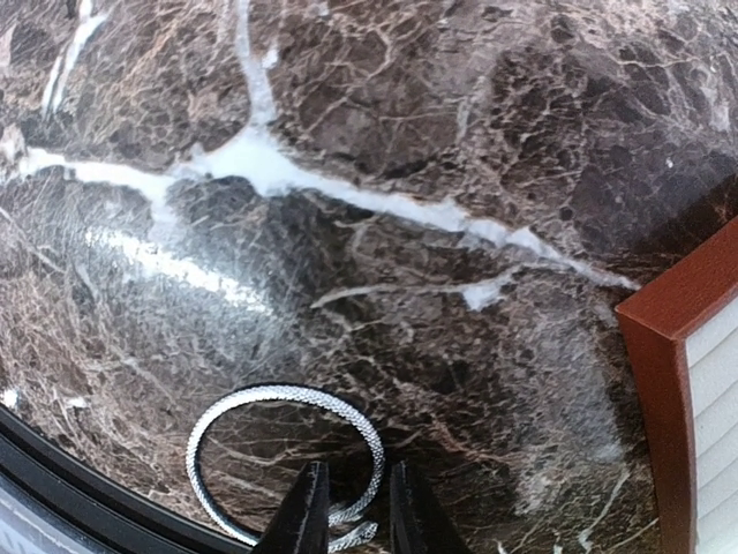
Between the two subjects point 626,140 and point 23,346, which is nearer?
point 626,140

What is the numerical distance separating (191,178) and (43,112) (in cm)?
5.7

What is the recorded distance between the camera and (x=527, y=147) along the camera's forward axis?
77 millimetres

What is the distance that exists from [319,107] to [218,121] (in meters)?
0.023

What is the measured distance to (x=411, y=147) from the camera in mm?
79

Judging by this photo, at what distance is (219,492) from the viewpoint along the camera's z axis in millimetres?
101

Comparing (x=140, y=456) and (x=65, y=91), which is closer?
(x=65, y=91)

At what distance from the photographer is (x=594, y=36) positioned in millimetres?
70

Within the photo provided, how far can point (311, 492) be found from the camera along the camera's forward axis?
0.257 ft

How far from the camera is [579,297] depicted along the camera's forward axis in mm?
83

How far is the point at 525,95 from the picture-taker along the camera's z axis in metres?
0.075

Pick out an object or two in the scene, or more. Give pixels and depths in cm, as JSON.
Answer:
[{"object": "brown-edged tray", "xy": [663, 382], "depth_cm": 6.9}]

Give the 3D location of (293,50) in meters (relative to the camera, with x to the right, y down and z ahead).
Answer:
(-0.014, -0.050, 0.076)

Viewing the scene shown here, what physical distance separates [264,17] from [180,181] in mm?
42

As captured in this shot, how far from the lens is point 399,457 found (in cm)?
9.4

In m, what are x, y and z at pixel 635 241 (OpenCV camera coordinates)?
(0.067, -0.009, 0.079)

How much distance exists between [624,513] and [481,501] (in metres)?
0.057
